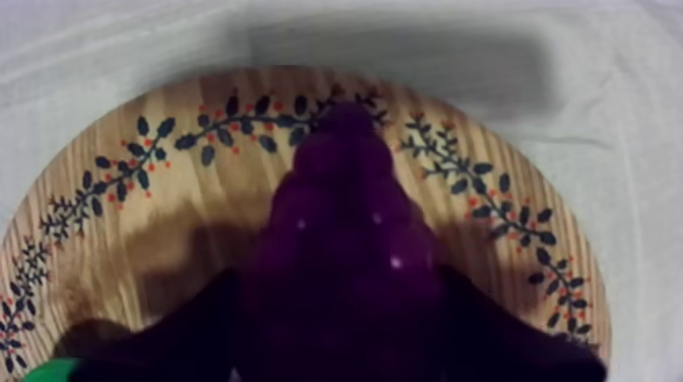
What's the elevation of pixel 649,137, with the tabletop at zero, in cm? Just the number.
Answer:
0.0
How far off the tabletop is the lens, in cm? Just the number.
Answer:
14.3
